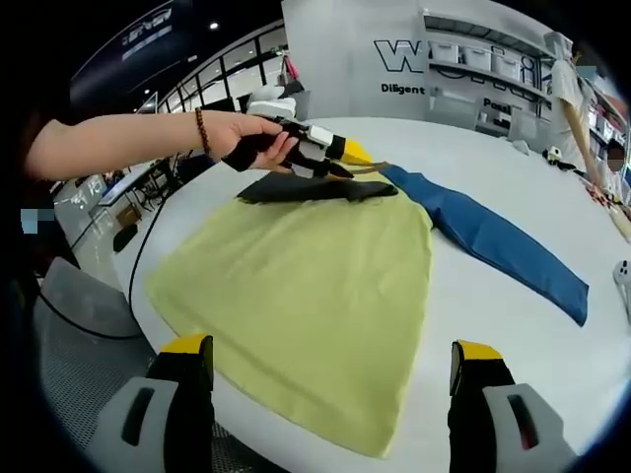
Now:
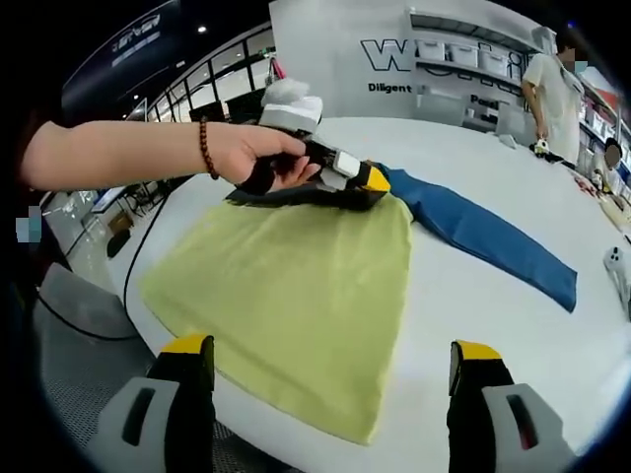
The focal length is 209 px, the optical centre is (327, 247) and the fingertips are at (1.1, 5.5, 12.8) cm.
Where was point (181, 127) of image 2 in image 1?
[181, 116]
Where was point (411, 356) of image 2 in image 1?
[430, 369]
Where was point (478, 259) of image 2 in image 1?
[497, 270]
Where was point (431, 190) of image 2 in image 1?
[450, 196]
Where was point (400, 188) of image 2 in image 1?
[419, 193]
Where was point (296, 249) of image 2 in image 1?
[309, 250]
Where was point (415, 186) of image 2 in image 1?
[434, 192]
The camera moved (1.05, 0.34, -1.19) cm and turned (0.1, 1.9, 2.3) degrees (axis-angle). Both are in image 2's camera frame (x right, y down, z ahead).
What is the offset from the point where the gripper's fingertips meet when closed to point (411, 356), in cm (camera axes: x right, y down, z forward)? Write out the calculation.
Match in image 1: (430, 369)
Lens distortion: too large to triangulate
Depth by eye ≈ 14.0 cm
Right of the camera ≈ 6.7 cm
Down from the camera ≈ 8.7 cm
Offset = (right, down, depth) − fingertips = (6.7, 8.7, 14.0) − (1.1, 5.5, 12.8) = (5.6, 3.2, 1.2) cm
Between the fingers? no
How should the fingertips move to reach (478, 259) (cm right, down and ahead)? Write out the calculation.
Match in image 1: (497, 270)
Lens distortion: too large to triangulate
Depth by eye ≈ 19.7 cm
Right of the camera ≈ 17.6 cm
Down from the camera ≈ 1.5 cm
Offset = (right, down, depth) − fingertips = (17.6, 1.5, 19.7) − (1.1, 5.5, 12.8) = (16.5, -4.0, 6.9) cm
Between the fingers? no
